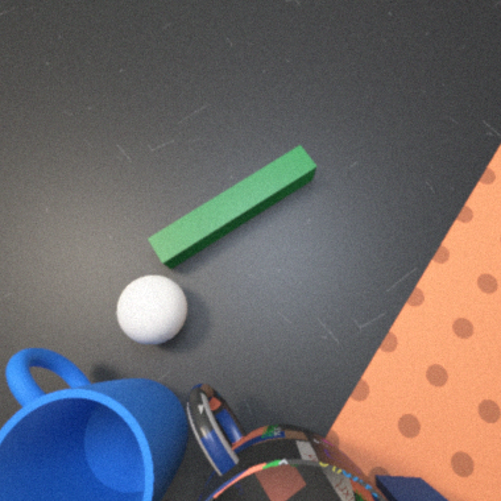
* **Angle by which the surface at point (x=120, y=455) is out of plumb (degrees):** 90 degrees
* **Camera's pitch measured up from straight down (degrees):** 14 degrees
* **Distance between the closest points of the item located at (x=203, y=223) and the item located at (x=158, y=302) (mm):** 8 millimeters
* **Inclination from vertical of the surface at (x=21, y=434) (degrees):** 0 degrees
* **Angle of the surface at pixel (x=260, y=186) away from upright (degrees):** 90 degrees
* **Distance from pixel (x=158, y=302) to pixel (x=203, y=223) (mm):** 61 millimeters
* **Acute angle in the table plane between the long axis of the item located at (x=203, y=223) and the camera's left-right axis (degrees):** 33 degrees
